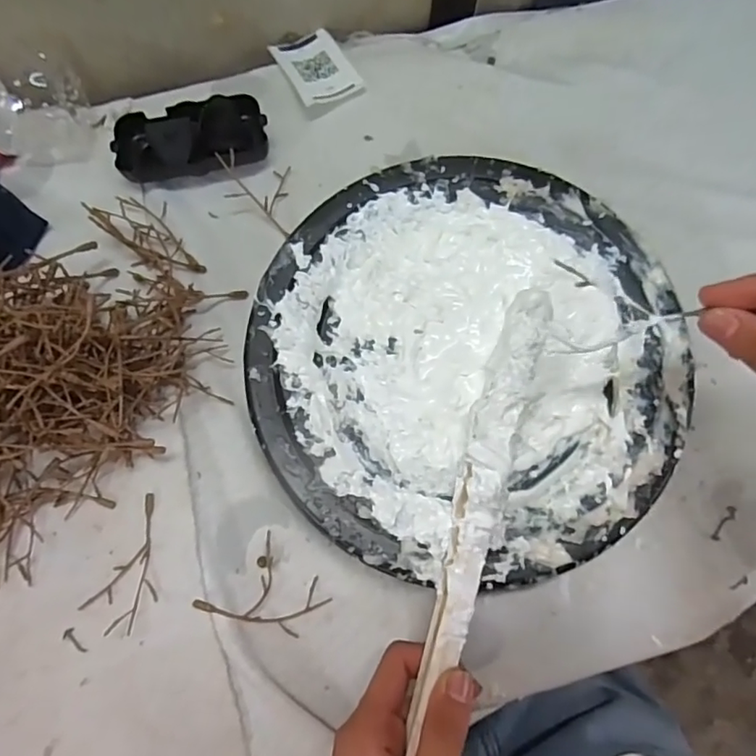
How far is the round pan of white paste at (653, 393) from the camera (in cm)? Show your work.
Endpoints: (242, 365), (693, 365)
True span ≈ 29.7 cm
Span in the image = 693 - 242 = 451 px
Focal length ≈ 550 px
Distance = focal length · true span / span in the image = 550 · 29.7 / 451 = 36.2 cm
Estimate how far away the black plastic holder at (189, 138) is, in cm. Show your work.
Endpoints: (113, 152), (267, 120)
True span ≈ 11.7 cm
Span in the image = √((267 - 113)² + (152 - 120)²) = 157 px
Distance = focal length · true span / span in the image = 550 · 11.7 / 157 = 41.0 cm
